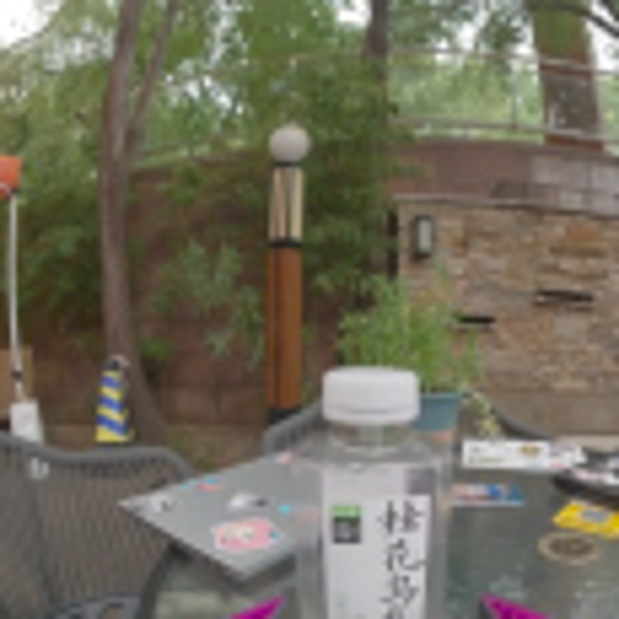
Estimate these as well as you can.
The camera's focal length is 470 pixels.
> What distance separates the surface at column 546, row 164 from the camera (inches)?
126.1 in
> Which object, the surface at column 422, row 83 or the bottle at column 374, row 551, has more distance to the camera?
the surface at column 422, row 83
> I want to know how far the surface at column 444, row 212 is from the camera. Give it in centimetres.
333.1 cm
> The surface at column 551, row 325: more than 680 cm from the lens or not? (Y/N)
N
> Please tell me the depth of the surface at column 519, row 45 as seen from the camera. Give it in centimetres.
311.3 cm
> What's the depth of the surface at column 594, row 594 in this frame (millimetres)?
277 mm
